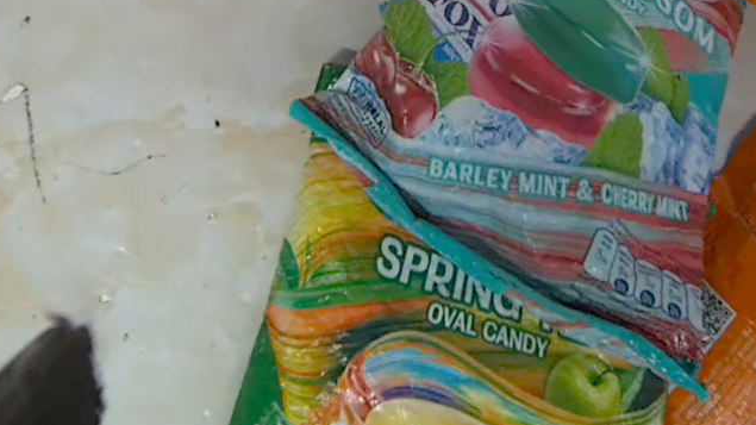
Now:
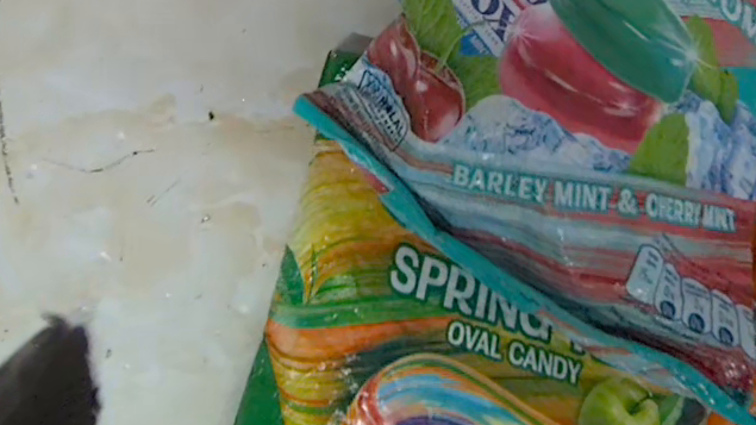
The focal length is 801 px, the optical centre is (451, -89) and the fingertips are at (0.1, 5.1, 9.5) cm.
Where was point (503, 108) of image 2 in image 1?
[472, 108]
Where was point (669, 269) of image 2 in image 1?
[623, 251]
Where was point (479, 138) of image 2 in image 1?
[451, 134]
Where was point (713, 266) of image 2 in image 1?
[665, 249]
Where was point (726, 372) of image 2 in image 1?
[676, 343]
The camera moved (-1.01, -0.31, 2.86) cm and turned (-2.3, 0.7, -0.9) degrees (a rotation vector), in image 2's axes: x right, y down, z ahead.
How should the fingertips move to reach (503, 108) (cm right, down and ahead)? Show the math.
Match in image 1: (472, 108)
Lens distortion: small
Corrected for the turn = (472, 108) rotated by (2.3, -0.7, 0.9) degrees = (459, 74)
Shift in x = 459 − 503 = -44 px
Pixels from centre = 459 − 451 = 8 px
Depth = (focal length × move right − pixels from centre × move ahead) ÷ shift = (801 × (-1.01) − 8 × 2.86) ÷ (-44) = (-809.01 − 22.88) ÷ (-44) = -831.89 ÷ (-44) = 18.9 cm
Right of the camera ≈ 1.2 cm
Down from the camera ≈ 4.3 cm
Offset = (right, down, depth) − fingertips = (1.2, 4.3, 18.9) − (0.1, 5.1, 9.5) = (1.1, -0.8, 9.4) cm
Is that point where the fingertips would close? no
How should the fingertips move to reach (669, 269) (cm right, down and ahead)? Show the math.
Match in image 1: (623, 251)
Lens distortion: small
Corrected for the turn = (623, 251) rotated by (2.3, -0.7, 0.9) degrees = (605, 215)
Shift in x = 605 − 669 = -64 px
Pixels from centre = 605 − 451 = 154 px
Depth = (focal length × move right − pixels from centre × move ahead) ÷ shift = (801 × (-1.01) − 154 × 2.86) ÷ (-64) = (-809.01 − 440.44) ÷ (-64) = -1249.45 ÷ (-64) = 19.5 cm
Right of the camera ≈ 5.3 cm
Down from the camera ≈ 8.1 cm
Offset = (right, down, depth) − fingertips = (5.3, 8.1, 19.5) − (0.1, 5.1, 9.5) = (5.2, 3.0, 10.0) cm
Is that point where the fingertips would close? no
